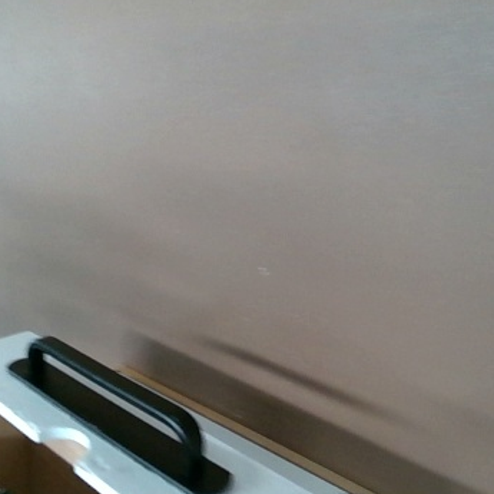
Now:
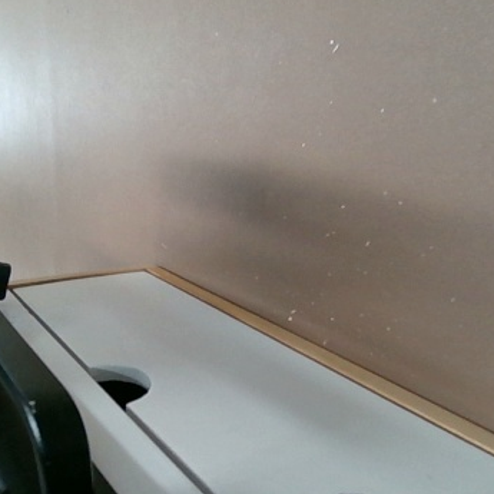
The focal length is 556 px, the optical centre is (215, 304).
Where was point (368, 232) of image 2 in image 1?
[289, 382]
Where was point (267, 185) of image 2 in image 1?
[219, 339]
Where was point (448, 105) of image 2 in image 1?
[332, 331]
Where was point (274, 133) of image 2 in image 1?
[224, 311]
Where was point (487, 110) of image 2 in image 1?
[351, 339]
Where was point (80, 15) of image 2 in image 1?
[40, 169]
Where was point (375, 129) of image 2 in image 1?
[292, 330]
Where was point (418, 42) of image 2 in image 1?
[315, 295]
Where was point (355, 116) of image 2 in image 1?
[279, 319]
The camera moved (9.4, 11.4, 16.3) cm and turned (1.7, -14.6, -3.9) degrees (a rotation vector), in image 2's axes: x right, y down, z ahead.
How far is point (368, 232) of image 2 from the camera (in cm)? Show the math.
In image 1: (289, 382)
Lens distortion: small
Without the rotation = (289, 382) rotated by (-1.7, 14.6, 3.9) degrees = (436, 415)
Disparity in y = 415 - 232 = 183 px
Pixels from centre = 415 - 304 = 111 px
Depth = (focal length * move down - pixels from centre * move ahead) / disparity = (556 * 11.4 - 111 * 16.3) / 183 = (6338.4 - 1809.3) / 183 = 4529.1 / 183 = 24.7 cm
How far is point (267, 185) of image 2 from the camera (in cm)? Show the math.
In image 1: (219, 339)
Lens distortion: small
Without the rotation = (219, 339) rotated by (-1.7, 14.6, 3.9) degrees = (361, 362)
Disparity in y = 362 - 185 = 177 px
Pixels from centre = 362 - 304 = 58 px
Depth = (focal length * move down - pixels from centre * move ahead) / disparity = (556 * 11.4 - 58 * 16.3) / 177 = (6338.4 - 945.4) / 177 = 5393 / 177 = 30.5 cm
